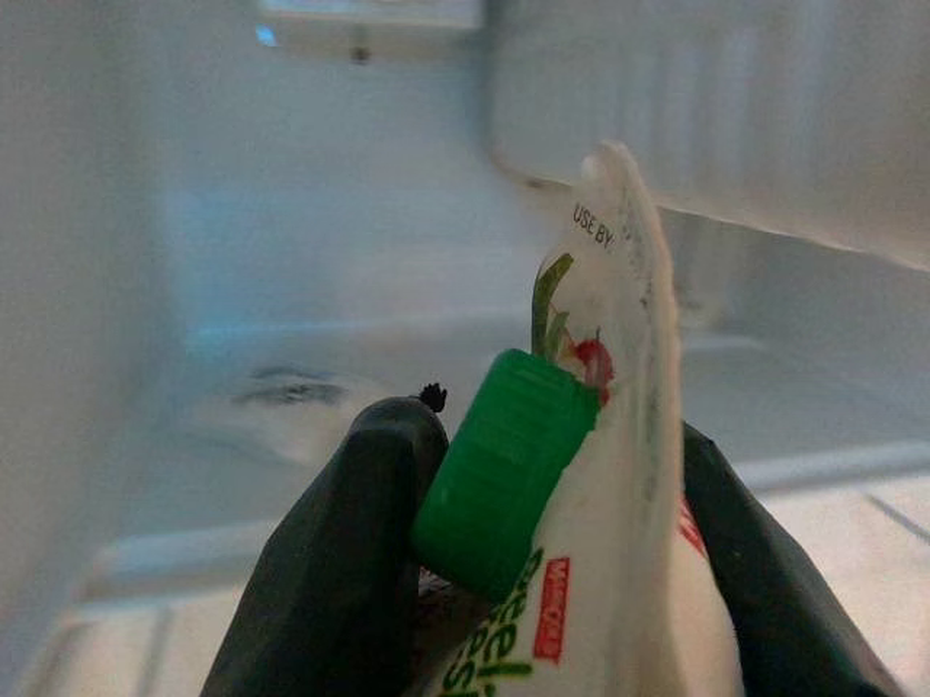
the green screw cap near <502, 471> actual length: 3 centimetres
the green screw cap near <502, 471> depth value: 7 centimetres
